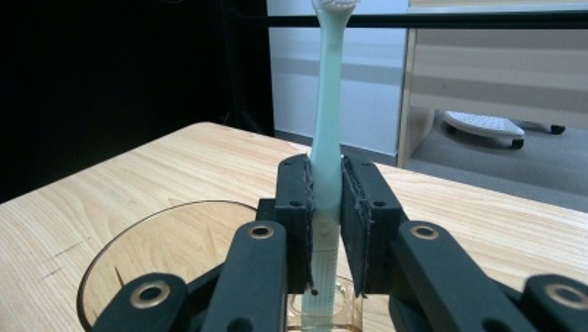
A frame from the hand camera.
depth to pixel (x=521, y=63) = 43 inches.
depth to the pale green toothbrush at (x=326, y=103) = 4 inches.
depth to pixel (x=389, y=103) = 55 inches.
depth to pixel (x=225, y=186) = 14 inches.
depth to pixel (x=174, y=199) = 14 inches.
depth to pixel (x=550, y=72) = 41 inches.
